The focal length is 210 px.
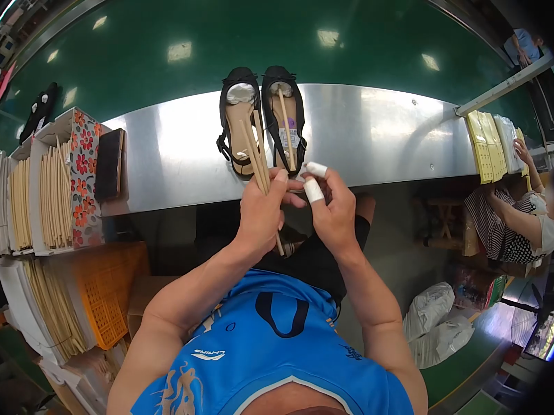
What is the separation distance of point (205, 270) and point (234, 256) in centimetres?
5.2

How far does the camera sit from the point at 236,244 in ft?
1.00

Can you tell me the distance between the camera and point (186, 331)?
1.011 feet

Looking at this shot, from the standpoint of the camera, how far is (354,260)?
320 mm

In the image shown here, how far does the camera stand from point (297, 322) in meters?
0.34

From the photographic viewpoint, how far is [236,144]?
380 mm

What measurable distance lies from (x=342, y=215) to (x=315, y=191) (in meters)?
0.06

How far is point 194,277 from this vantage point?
30.0cm

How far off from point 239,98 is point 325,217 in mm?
284

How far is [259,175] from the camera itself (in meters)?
0.33

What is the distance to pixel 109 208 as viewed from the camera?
38.7 centimetres

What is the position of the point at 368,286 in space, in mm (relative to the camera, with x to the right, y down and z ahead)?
(161, 137, 328)

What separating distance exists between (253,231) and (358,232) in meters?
0.47

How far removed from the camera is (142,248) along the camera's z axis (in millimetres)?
1066

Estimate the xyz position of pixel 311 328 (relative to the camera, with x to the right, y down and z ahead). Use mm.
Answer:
(65, 217, 335)

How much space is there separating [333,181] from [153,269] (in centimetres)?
126.1

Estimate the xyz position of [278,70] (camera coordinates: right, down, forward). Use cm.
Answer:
(0.8, -29.1, 38.5)
